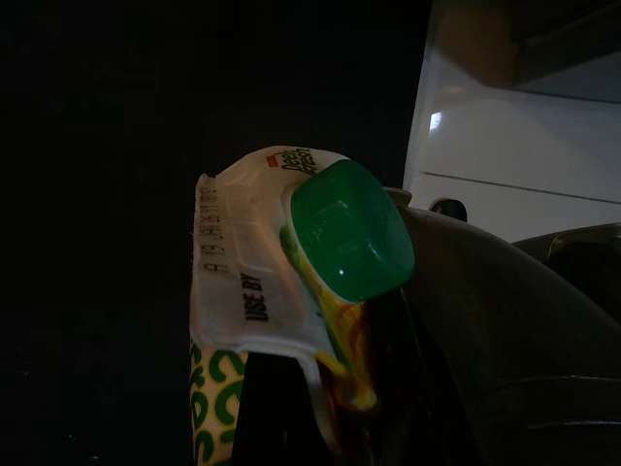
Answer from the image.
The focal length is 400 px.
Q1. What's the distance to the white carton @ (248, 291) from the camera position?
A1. 6.5 centimetres

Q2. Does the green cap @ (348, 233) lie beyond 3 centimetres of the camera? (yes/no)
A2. yes

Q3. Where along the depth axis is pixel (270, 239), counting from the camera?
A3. 7.4 centimetres

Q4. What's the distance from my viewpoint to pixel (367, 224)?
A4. 6.5 centimetres

